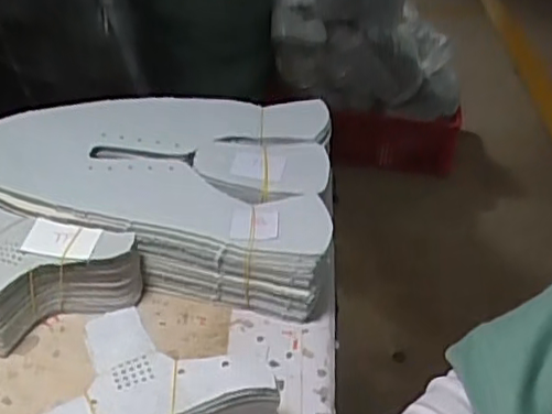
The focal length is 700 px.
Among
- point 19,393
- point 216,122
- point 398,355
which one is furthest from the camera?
point 398,355

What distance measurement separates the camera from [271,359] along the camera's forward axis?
436mm

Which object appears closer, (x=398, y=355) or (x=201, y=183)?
(x=201, y=183)

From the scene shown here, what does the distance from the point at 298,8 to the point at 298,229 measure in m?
1.429

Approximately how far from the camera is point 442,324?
1.712 metres

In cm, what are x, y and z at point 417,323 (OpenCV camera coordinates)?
(33.2, 27.4, 164.7)

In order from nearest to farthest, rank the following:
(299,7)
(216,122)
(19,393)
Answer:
(19,393) < (216,122) < (299,7)

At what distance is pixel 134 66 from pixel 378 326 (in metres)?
1.131

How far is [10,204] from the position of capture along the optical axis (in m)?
0.476

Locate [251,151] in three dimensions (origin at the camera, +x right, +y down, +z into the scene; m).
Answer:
(-0.019, -0.043, 0.542)

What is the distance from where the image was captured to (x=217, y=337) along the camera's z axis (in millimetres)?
450

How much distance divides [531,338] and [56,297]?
11.30 inches

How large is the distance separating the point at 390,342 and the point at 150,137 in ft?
3.790

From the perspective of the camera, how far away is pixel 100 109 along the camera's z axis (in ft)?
1.880

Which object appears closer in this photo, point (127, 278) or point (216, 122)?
point (127, 278)

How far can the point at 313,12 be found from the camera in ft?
6.387

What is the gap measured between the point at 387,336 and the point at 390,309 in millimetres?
63

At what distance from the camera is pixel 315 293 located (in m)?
0.448

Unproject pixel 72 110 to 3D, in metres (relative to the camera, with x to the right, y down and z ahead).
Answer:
(-0.163, -0.077, 0.562)

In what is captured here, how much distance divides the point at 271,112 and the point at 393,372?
108.8cm

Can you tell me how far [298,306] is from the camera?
455mm

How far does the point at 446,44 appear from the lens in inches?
80.96
